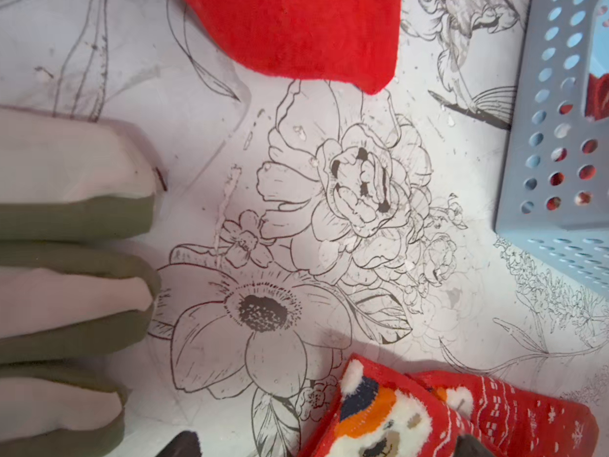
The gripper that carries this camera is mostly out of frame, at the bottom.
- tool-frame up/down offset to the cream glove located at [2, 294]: 3.8cm up
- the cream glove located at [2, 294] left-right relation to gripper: left
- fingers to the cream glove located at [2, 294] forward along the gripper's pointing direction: 1.9cm
